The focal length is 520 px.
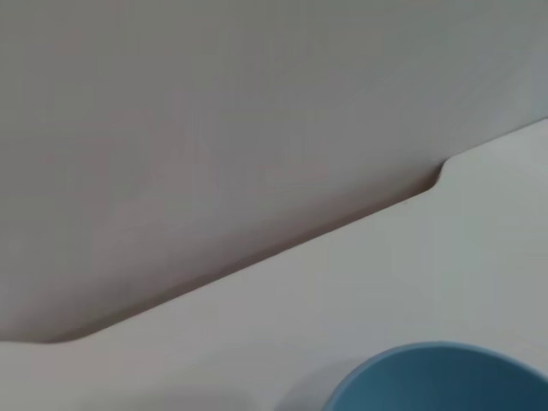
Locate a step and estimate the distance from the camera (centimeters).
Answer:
(440, 170), 48.4 centimeters

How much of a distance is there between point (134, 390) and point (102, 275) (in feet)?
0.241

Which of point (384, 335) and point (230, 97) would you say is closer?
point (230, 97)

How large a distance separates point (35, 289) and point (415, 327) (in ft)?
0.773

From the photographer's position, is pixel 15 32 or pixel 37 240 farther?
pixel 37 240

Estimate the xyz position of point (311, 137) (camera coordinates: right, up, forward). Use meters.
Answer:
(0.029, 0.047, 0.348)

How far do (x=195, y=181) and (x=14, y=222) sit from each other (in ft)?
0.328

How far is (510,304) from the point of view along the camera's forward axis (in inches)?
14.45

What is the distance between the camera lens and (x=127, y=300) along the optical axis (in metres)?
0.351

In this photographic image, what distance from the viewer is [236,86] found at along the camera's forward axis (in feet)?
0.928

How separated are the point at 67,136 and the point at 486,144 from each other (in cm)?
39.6

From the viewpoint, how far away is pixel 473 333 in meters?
0.346

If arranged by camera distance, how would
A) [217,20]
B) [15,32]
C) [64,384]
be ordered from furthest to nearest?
[64,384] → [217,20] → [15,32]

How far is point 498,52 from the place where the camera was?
0.406 metres

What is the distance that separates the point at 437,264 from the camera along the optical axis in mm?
386

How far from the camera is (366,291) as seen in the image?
360 mm

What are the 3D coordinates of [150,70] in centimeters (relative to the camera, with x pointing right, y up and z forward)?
(-5.6, 6.5, 24.9)

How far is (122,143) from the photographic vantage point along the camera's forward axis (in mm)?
267
